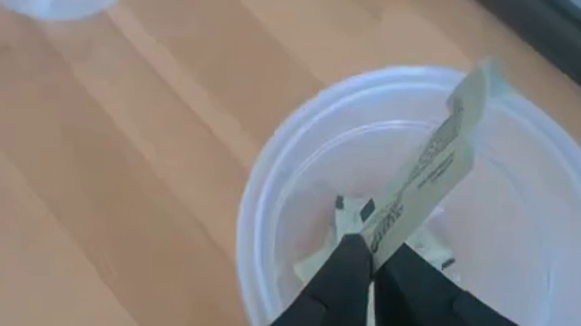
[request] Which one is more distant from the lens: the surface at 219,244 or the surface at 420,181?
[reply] The surface at 219,244.
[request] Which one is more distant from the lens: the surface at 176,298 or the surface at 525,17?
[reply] The surface at 525,17.
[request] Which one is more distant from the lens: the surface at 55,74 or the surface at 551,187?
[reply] The surface at 55,74.
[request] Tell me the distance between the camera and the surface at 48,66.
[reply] 24.4 centimetres.
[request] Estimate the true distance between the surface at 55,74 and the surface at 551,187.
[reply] 23.5 centimetres.
